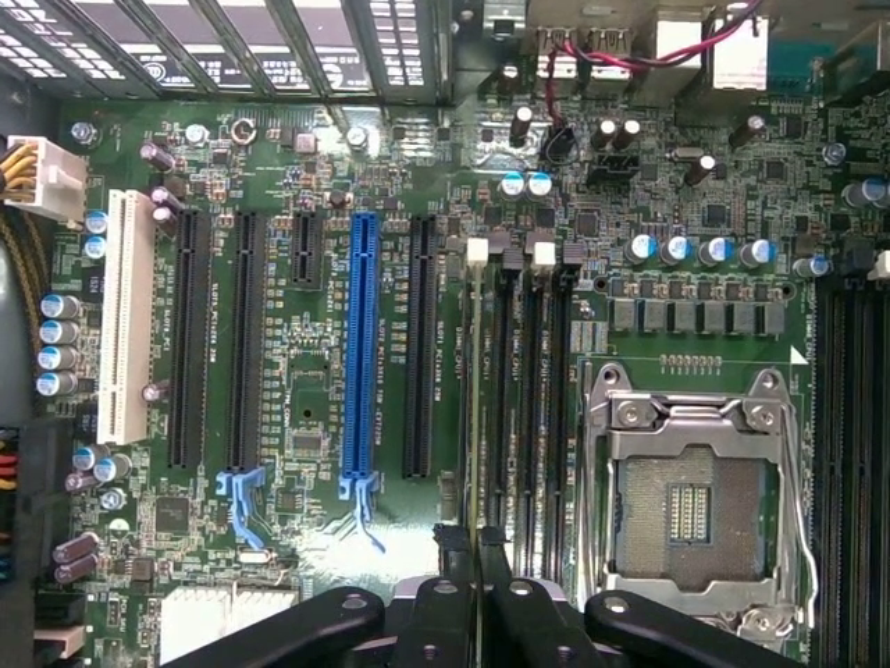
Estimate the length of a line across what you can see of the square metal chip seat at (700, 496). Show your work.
Physical size: about 6.6 cm
Endpoints: (610, 503), (799, 490)
Size in pixels = sqrt((799 - 610)^2 + (503 - 490)^2) = 189 px
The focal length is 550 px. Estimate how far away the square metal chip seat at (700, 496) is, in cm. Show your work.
Distance = focal length * physical size / size in pixels = 550 * 6.6 / 189 = 19.2 cm
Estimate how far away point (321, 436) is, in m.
0.194
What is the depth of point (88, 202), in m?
0.198
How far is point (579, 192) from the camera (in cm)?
19.6
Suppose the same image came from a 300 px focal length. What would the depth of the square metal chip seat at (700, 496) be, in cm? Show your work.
Distance = focal length * physical size / size in pixels = 300 * 6.6 / 189 = 10.5 cm
